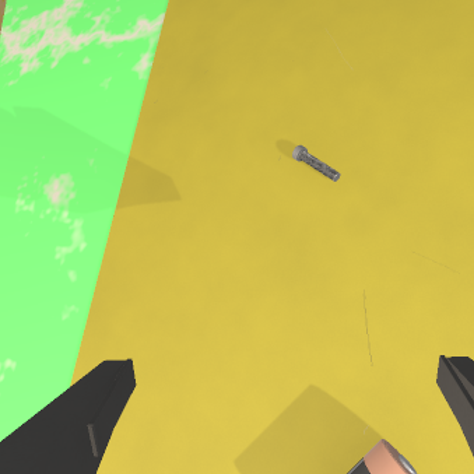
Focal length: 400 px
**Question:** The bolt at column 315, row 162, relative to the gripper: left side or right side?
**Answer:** right

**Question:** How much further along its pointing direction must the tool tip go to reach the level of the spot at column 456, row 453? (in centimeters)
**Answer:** 4.2

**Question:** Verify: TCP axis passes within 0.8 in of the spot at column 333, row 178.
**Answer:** No

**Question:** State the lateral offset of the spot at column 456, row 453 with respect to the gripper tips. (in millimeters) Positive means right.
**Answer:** 73

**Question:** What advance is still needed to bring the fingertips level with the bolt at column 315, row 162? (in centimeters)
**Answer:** 14.3

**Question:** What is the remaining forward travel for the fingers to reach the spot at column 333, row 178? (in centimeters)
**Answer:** 13.5

